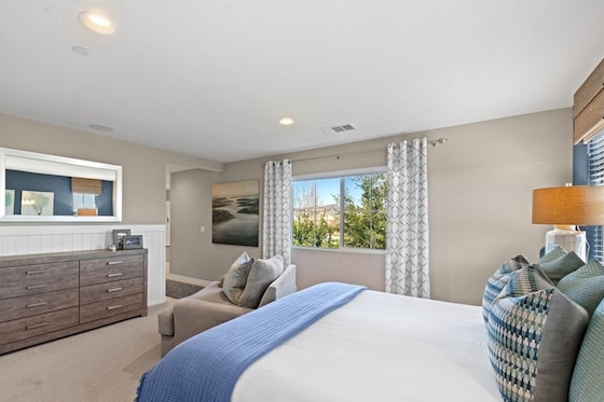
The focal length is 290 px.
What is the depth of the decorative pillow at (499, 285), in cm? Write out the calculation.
Endpoints: (525, 258), (482, 316)
Actual size ≈ 42.9 cm
Size in pixels = √((525 − 482)² + (316 − 258)²) = 72 px
Depth = focal length × actual size ÷ size in pixels = 290 × 42.9 ÷ 72 = 172.8 cm
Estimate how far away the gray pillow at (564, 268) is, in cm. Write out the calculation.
Endpoints: (544, 273), (574, 252)
Actual size ≈ 19.0 cm
Size in pixels = √((574 − 544)² + (273 − 252)²) = 37 px
Depth = focal length × actual size ÷ size in pixels = 290 × 19.0 ÷ 37 = 148.9 cm
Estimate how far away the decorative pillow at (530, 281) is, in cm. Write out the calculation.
Endpoints: (497, 297), (554, 284)
Actual size ≈ 23.9 cm
Size in pixels = √((554 − 497)² + (297 − 284)²) = 58 px
Depth = focal length × actual size ÷ size in pixels = 290 × 23.9 ÷ 58 = 119.5 cm
